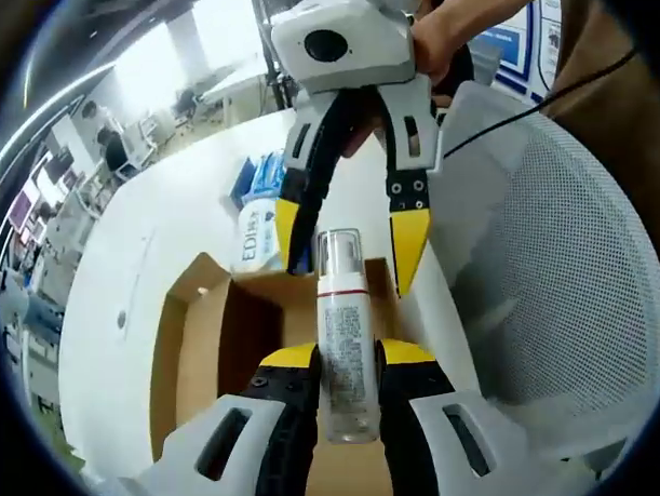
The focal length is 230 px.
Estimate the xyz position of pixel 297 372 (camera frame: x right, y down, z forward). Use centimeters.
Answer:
(-1.4, 5.0, 8.2)

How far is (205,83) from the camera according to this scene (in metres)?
3.130

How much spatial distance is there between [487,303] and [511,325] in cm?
4.1

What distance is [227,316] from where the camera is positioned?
0.192m

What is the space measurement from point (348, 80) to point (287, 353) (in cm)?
15.2

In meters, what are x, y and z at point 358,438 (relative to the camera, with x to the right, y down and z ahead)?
(0.012, 0.092, 0.081)

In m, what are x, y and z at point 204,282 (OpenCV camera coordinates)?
(-0.145, 0.040, 0.233)

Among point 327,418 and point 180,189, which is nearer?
point 327,418

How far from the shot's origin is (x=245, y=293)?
0.225 metres

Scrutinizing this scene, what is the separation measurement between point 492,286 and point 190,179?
69.5 cm

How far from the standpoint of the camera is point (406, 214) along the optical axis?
0.372 feet

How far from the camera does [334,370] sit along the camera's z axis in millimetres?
99

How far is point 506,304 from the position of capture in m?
0.179

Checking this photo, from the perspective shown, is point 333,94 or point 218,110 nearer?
point 333,94

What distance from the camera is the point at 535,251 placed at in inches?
5.78

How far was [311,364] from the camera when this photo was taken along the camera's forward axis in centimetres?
9.2

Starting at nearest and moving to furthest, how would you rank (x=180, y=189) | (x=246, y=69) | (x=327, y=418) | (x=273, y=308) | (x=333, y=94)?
(x=327, y=418) < (x=333, y=94) < (x=273, y=308) < (x=180, y=189) < (x=246, y=69)

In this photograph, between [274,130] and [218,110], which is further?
[218,110]

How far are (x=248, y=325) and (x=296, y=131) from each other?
0.620 ft

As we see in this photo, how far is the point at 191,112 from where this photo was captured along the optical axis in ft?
10.649

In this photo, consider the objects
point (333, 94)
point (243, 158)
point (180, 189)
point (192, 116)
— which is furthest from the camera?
point (192, 116)

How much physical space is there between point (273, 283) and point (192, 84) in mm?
5054

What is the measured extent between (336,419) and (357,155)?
45.0 cm
